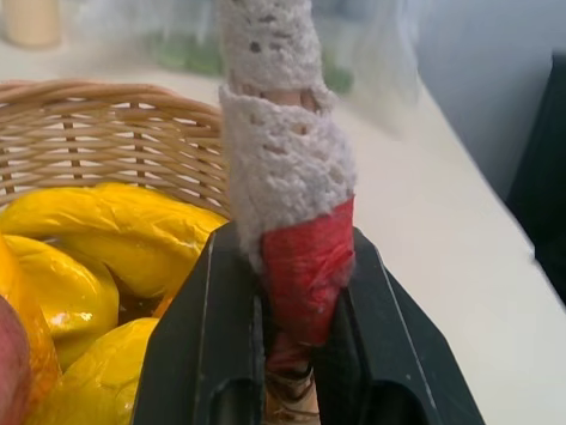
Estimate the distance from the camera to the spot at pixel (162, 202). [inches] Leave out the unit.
8.2
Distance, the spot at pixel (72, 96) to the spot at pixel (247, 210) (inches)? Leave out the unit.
7.2
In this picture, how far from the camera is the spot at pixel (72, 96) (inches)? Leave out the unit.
8.3
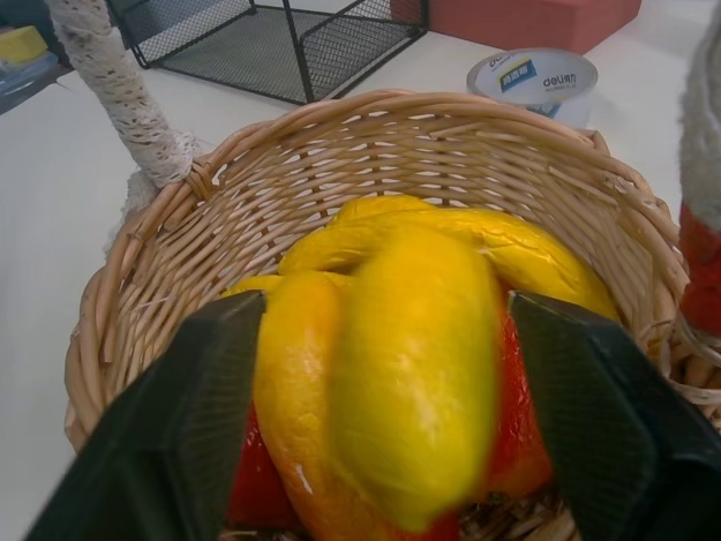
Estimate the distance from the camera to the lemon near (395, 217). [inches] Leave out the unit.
6.4
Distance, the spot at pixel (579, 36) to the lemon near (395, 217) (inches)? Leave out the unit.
13.5
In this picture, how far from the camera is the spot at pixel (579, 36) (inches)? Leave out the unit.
15.5
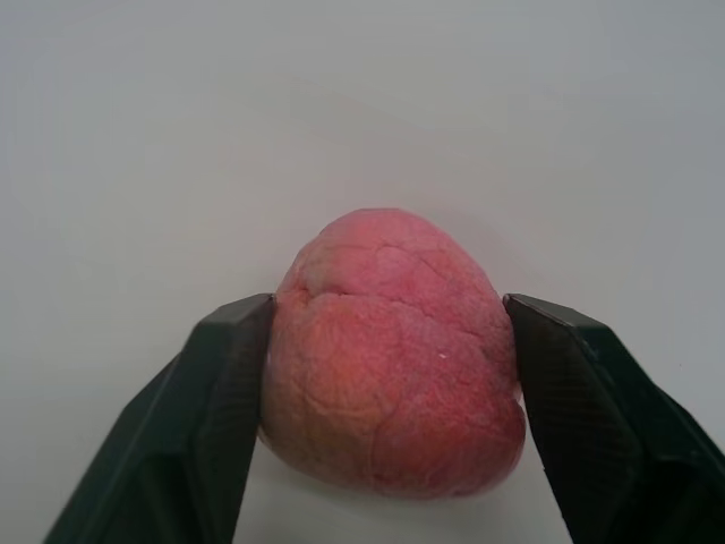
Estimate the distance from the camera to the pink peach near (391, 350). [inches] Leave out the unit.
3.0
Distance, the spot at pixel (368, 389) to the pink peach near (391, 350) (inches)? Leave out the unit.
0.3
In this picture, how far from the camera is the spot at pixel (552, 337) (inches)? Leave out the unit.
3.0
